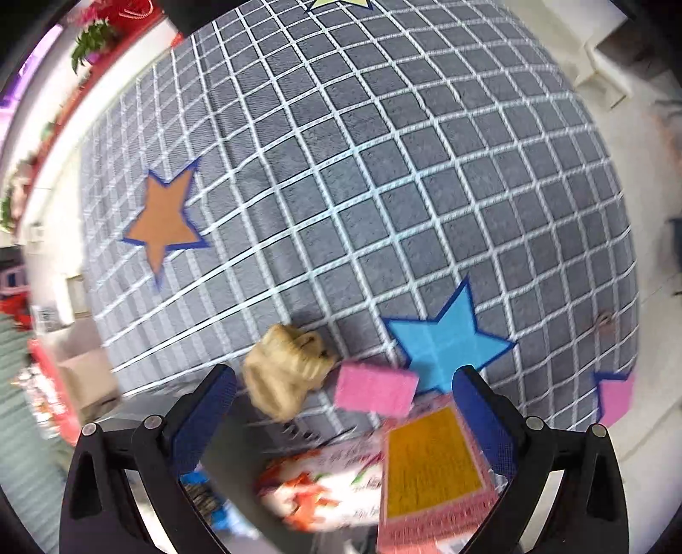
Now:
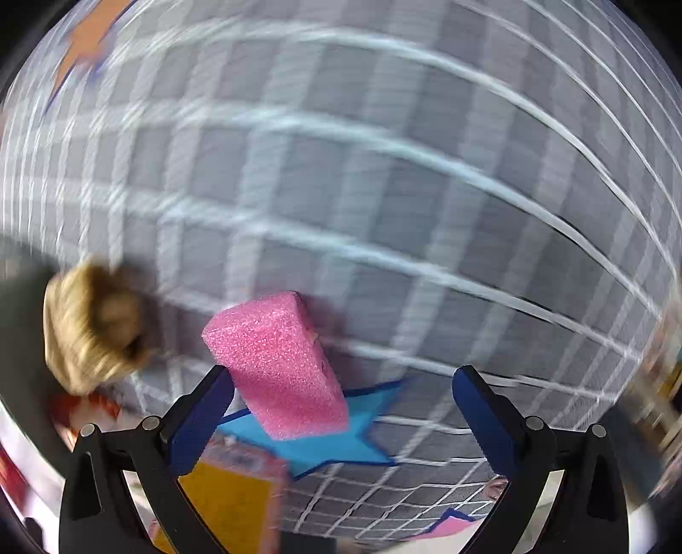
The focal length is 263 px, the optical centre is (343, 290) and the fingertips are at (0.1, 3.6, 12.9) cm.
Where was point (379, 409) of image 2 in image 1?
[471, 305]
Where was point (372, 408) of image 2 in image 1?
[468, 307]
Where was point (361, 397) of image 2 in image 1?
[454, 304]
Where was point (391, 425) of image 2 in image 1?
[486, 311]
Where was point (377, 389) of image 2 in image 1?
[457, 294]
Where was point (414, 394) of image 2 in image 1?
[480, 281]
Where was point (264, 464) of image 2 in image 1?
[438, 402]
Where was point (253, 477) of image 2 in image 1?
[437, 411]
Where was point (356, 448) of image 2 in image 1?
[482, 345]
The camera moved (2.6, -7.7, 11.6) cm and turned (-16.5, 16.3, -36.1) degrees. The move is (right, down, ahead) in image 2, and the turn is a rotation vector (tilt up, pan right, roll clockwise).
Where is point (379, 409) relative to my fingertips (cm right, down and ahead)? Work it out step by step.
In image 1: (471, 305)
Lens distortion: small
Without the rotation = (471, 305) rotated by (16.5, -16.3, 36.1) degrees = (383, 280)
Parallax in y = 280 - 409 = -129 px
Pixels from centre = 280 - 290 = -10 px
Depth = (focal length · move down - pixels from centre · move ahead) / parallax = (263 · (-7.7) - (-10) · 11.6) / (-129) = (-2025.1 - (-116)) / (-129) = -1909.1 / (-129) = 14.8 cm
Right of the camera ≈ 2.2 cm
Down from the camera ≈ 7.3 cm
Offset = (right, down, depth) - fingertips = (2.2, 7.3, 14.8) - (0.1, 3.6, 12.9) = (2.1, 3.7, 1.9) cm
Between the fingers? no
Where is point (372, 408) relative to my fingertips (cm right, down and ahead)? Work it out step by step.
In image 1: (468, 307)
Lens distortion: small
Without the rotation = (468, 307) rotated by (16.5, -16.3, 36.1) degrees = (380, 279)
Parallax in y = 279 - 408 = -129 px
Pixels from centre = 279 - 290 = -11 px
Depth = (focal length · move down - pixels from centre · move ahead) / parallax = (263 · (-7.7) - (-11) · 11.6) / (-129) = (-2025.1 - (-127.6)) / (-129) = -1897.5 / (-129) = 14.7 cm
Right of the camera ≈ 1.7 cm
Down from the camera ≈ 7.2 cm
Offset = (right, down, depth) - fingertips = (1.7, 7.2, 14.7) - (0.1, 3.6, 12.9) = (1.6, 3.6, 1.8) cm
Between the fingers? no
